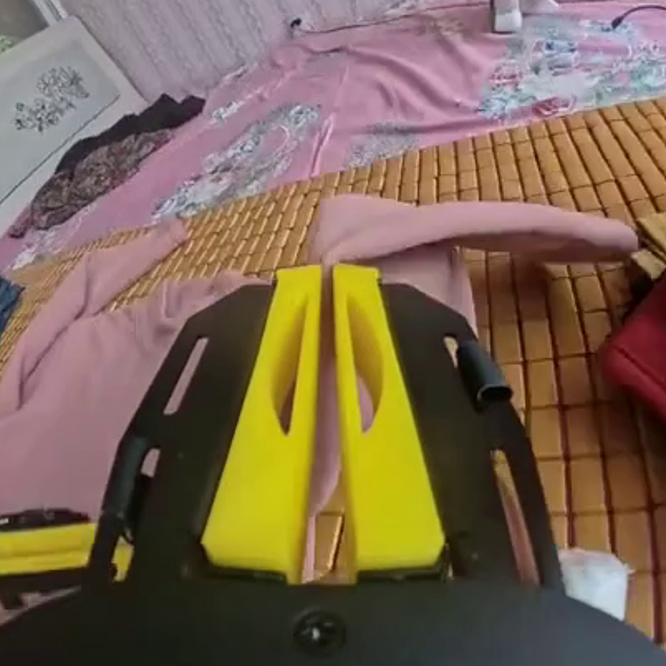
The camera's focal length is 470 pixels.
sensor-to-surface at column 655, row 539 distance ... 20.7 cm
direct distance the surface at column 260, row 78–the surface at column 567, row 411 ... 126.8 cm
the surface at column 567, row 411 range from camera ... 28.1 cm
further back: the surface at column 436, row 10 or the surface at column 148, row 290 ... the surface at column 436, row 10
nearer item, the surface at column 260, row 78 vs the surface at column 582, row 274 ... the surface at column 582, row 274
